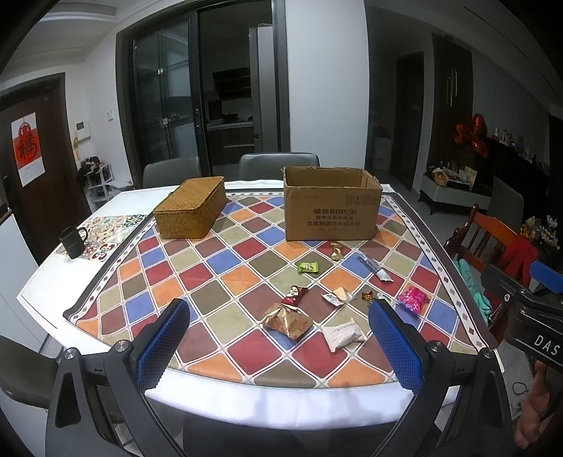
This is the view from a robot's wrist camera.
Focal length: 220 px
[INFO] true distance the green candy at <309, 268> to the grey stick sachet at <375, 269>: 0.148 m
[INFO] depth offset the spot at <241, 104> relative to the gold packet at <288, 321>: 2.916 m
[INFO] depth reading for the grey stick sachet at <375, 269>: 0.436 m
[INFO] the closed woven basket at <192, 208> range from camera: 0.532 m
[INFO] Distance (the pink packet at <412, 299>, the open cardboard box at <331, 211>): 0.268 m
